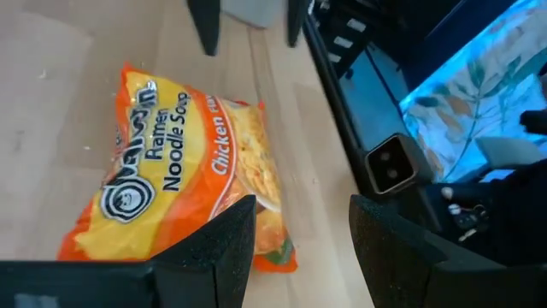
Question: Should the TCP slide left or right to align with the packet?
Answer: left

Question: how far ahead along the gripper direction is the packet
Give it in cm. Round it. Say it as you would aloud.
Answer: five centimetres

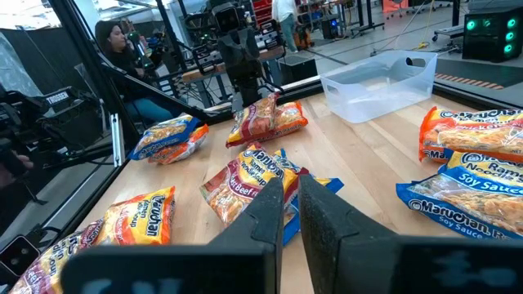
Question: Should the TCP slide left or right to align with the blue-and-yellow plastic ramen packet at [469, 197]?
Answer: right

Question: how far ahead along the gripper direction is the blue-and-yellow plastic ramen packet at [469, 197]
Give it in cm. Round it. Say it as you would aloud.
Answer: thirteen centimetres

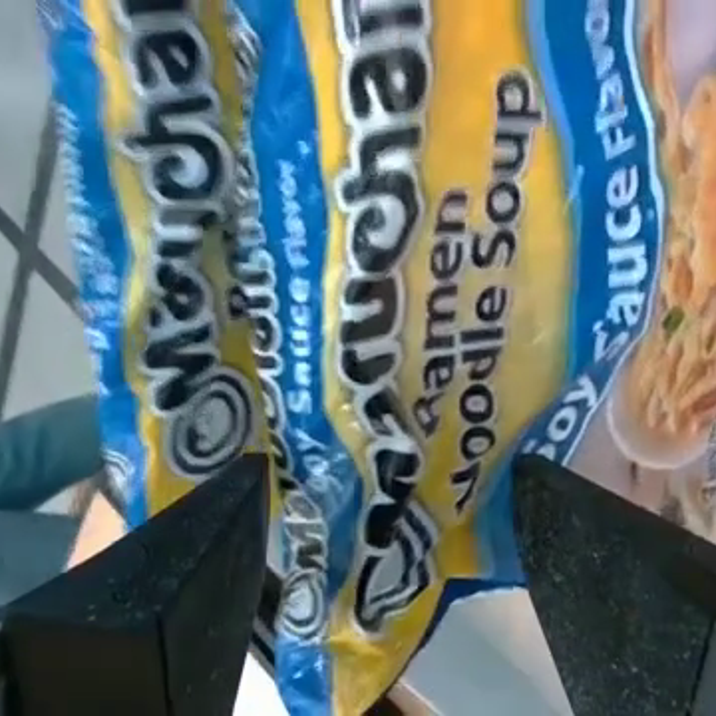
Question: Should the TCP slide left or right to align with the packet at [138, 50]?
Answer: left

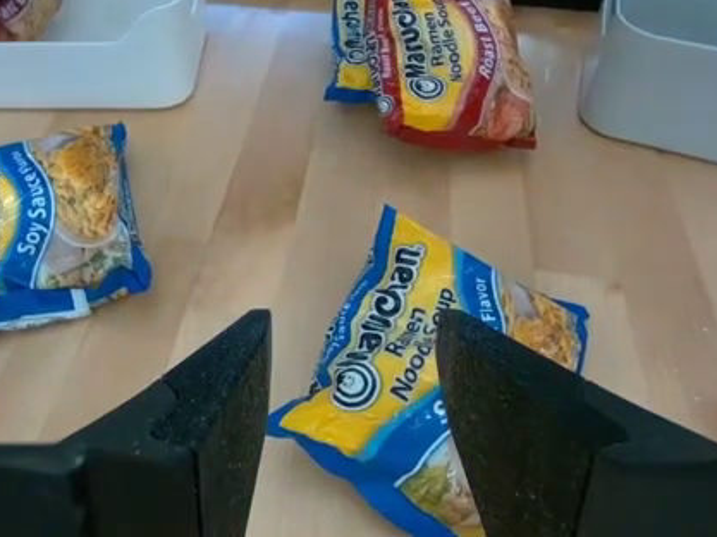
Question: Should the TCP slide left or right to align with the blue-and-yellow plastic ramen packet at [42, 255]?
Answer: left

